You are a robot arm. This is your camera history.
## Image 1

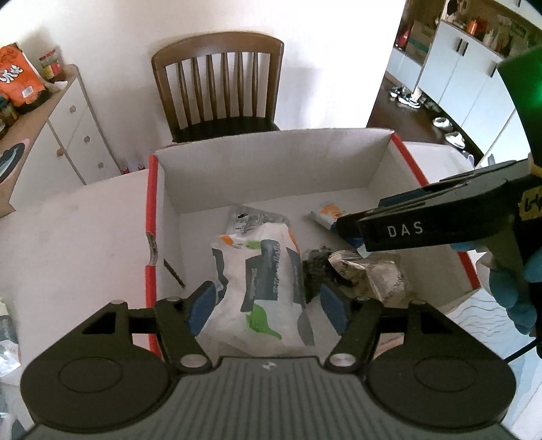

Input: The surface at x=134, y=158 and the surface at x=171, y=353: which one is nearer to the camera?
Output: The surface at x=171, y=353
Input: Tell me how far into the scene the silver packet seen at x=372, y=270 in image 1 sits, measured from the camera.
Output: 24.0 centimetres
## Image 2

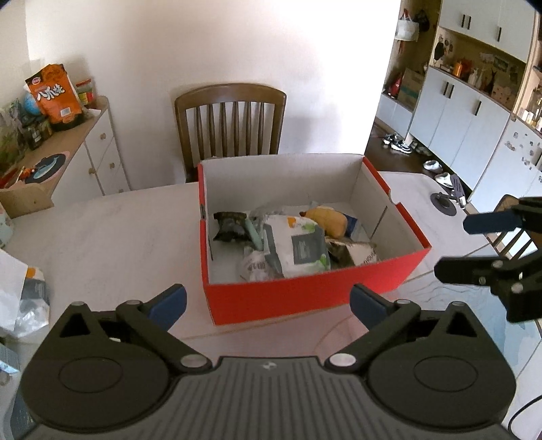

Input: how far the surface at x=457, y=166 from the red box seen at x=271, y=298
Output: 223.6 centimetres
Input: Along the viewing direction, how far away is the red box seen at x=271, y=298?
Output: 26.4 centimetres
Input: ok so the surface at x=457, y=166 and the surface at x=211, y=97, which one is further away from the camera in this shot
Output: The surface at x=457, y=166
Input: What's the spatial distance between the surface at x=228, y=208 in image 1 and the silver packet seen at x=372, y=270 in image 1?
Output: 18.3 centimetres
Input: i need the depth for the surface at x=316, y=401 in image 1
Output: 4.5 centimetres
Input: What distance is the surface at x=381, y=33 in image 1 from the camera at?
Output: 71.5 centimetres
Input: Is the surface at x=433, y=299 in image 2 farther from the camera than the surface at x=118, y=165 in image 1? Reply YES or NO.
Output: NO
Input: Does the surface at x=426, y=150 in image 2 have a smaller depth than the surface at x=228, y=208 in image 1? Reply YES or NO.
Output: NO
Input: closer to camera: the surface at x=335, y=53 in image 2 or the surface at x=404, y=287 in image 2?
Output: The surface at x=404, y=287 in image 2
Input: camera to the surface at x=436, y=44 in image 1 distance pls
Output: 134.3 centimetres
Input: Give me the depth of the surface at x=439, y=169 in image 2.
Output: 193.5 centimetres
